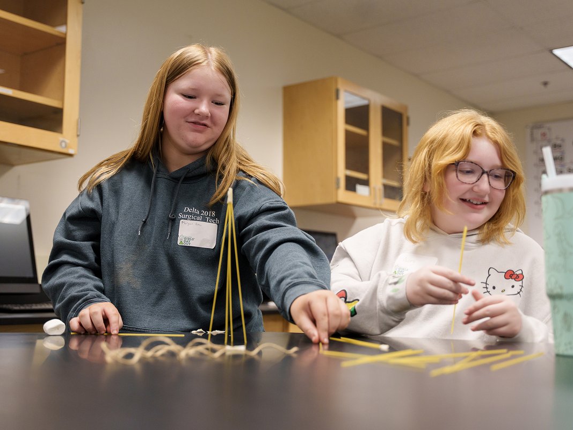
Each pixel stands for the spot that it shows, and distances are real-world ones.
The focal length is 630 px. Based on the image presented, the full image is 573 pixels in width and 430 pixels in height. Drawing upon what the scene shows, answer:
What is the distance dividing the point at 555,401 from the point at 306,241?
2.31ft

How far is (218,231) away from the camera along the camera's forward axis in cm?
127

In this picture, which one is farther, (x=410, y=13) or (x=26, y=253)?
(x=410, y=13)

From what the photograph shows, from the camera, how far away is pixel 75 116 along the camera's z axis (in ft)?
7.77

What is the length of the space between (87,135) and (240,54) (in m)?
1.10

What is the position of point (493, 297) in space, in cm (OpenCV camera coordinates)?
(29, 12, 89)

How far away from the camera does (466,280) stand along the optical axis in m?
0.79

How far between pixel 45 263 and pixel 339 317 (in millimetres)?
2040

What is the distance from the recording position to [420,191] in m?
1.45

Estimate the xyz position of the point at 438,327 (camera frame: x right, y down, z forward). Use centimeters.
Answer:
(30, 22, 126)

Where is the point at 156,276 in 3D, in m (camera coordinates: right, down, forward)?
(-0.26, 0.12, 1.26)

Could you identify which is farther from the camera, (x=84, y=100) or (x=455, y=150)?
(x=84, y=100)

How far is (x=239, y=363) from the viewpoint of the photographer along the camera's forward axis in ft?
2.02

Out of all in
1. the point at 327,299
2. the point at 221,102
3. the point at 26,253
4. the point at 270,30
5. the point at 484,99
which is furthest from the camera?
the point at 484,99

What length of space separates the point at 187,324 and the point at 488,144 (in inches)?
29.6

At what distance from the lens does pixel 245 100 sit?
352cm

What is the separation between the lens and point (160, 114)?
4.49 ft

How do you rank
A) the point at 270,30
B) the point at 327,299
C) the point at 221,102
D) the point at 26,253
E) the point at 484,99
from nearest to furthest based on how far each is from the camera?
the point at 327,299 → the point at 221,102 → the point at 26,253 → the point at 270,30 → the point at 484,99

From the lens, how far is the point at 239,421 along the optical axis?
1.24 feet

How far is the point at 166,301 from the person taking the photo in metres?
1.24

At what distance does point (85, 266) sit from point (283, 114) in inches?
104

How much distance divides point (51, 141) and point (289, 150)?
1700mm

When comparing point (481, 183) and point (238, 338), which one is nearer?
point (238, 338)
